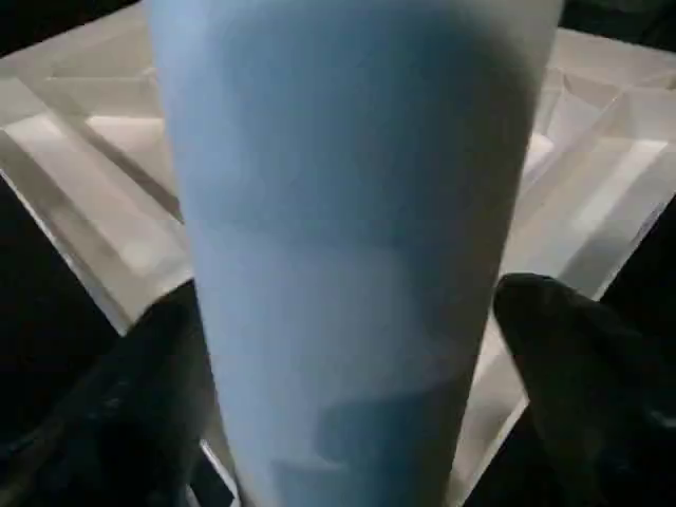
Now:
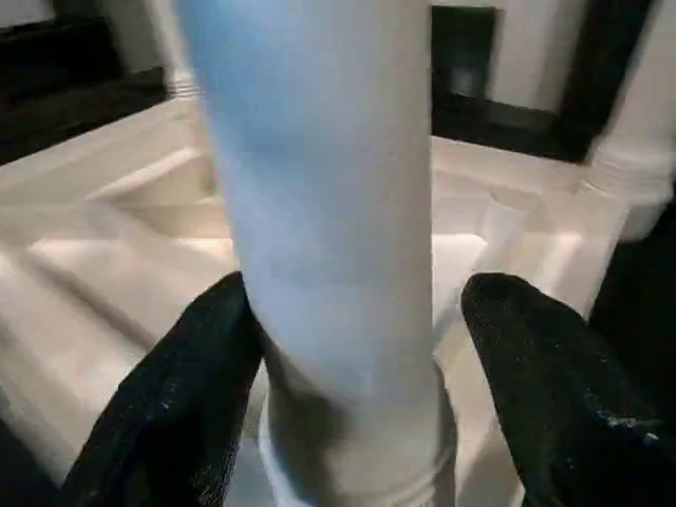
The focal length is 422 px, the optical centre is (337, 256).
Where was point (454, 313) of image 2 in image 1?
hidden
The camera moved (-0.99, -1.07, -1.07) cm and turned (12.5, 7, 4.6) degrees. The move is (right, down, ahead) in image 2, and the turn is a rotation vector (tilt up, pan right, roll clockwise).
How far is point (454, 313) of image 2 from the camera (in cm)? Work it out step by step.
Match in image 1: hidden, so can't triangulate
Depth by eye ≈ 25.5 cm
